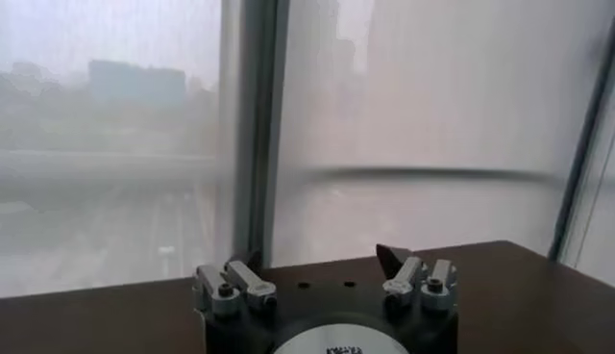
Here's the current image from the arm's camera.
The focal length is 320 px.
What's the camera's distance to point <413, 235> (mm)? ~847 millimeters
Checking: how far is point <442, 231> from my camera right now (mm)? ~876 millimeters
Point <218, 232> is it farther from camera than point <471, 236>? No
depth from camera for point <243, 170>
Use mm. ~643 millimeters
